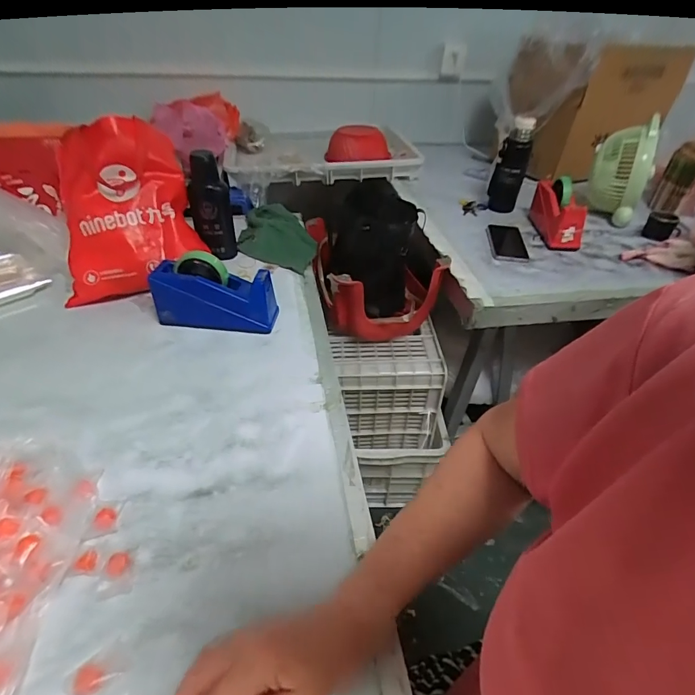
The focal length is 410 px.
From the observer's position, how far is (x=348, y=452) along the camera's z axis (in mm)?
541

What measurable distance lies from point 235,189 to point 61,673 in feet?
3.798

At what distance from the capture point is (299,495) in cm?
48.9

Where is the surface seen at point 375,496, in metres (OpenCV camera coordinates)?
(0.078, 0.412, 1.136)

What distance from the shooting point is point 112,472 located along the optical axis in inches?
19.80

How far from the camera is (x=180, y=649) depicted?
14.64 inches

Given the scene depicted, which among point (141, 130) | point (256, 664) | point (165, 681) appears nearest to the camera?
point (256, 664)

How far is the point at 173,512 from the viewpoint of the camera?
1.536 ft

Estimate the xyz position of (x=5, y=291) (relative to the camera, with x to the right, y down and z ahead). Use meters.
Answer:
(-0.641, -0.105, 0.773)

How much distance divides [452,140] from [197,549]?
5.779 feet

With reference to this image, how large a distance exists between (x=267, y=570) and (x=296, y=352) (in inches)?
13.87

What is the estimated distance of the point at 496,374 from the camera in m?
1.094

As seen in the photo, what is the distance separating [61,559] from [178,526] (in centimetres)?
11.0

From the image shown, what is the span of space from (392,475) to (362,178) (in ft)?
2.924

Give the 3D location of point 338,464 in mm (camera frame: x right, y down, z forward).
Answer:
(-12, 149, 524)

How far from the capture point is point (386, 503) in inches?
45.45

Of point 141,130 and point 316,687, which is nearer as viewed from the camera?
point 316,687

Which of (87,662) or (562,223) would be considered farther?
(562,223)

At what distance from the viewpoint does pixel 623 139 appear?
3.438 ft

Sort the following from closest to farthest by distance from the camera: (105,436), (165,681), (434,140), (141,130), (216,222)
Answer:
(165,681) < (105,436) < (141,130) < (216,222) < (434,140)

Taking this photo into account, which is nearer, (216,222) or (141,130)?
(141,130)

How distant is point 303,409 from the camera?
59.3cm

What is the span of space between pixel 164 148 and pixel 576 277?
895 mm
